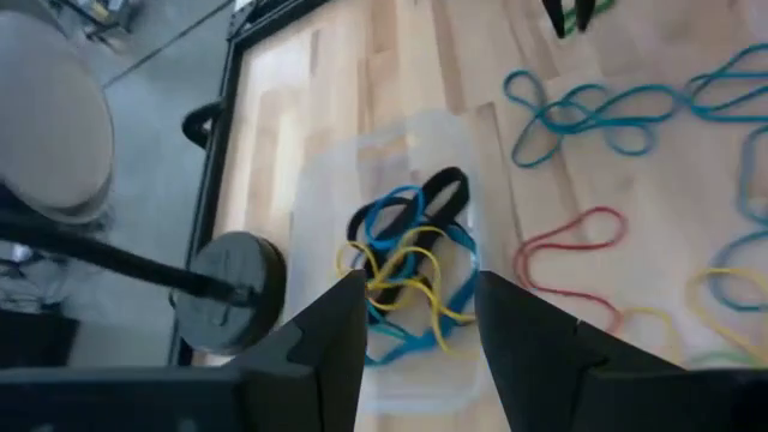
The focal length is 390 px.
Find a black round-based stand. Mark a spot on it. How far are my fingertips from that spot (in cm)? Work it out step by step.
Where the fingertips would meet: pixel (423, 287), depth ≈ 11.0 cm
Black round-based stand: pixel (222, 328), depth ≈ 36.8 cm
Ahead = object depth − fingertip depth = 36.8 − 11.0 = 25.8 cm
Right of the fingertips ≈ -16.7 cm
Down from the fingertips ≈ 8.4 cm
Total distance = √(ahead² + right² + down²) = √(25.8² + (-16.7)² + 8.4²) = 31.9 cm
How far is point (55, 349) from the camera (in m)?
2.05
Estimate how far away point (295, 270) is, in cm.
39.3
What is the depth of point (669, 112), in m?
0.27
